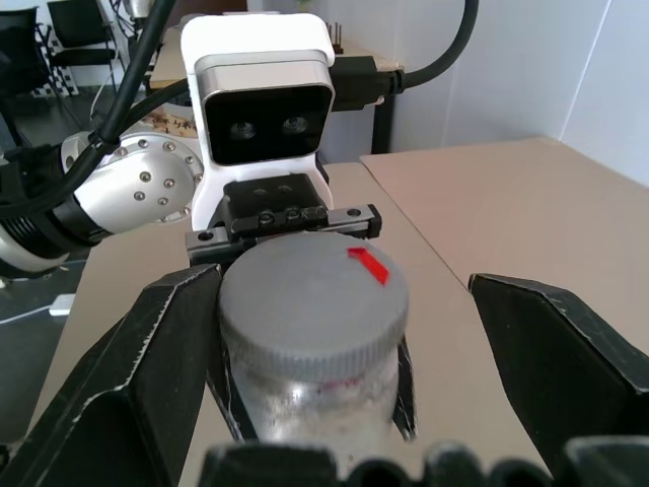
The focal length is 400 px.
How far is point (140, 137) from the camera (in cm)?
19.7
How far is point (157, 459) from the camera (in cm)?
6.2
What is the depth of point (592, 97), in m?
0.684
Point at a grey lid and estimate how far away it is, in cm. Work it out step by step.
Location: (307, 315)
Opposite edges: (220, 306), (407, 306)
Size in pixels = 407 − 220 = 187 px
Physical size ≈ 4.3 cm
Distance = focal length × physical size / size in pixels = 400 × 4.3 / 187 = 9.2 cm
